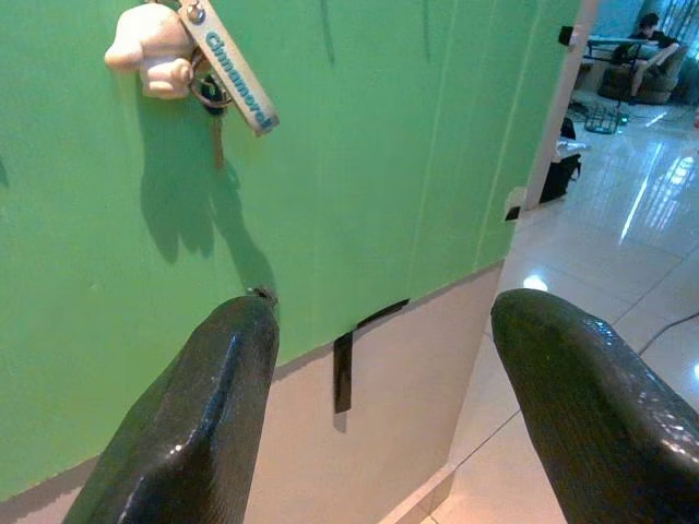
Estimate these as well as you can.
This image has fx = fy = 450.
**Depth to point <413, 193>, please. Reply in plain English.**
The depth is 0.374 m.

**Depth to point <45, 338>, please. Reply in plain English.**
The depth is 0.228 m.

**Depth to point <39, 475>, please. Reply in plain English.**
The depth is 0.260 m.

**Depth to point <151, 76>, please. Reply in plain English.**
The depth is 0.186 m.

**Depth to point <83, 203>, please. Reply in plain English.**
The depth is 0.212 m.

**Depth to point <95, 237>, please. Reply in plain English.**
The depth is 0.222 m.

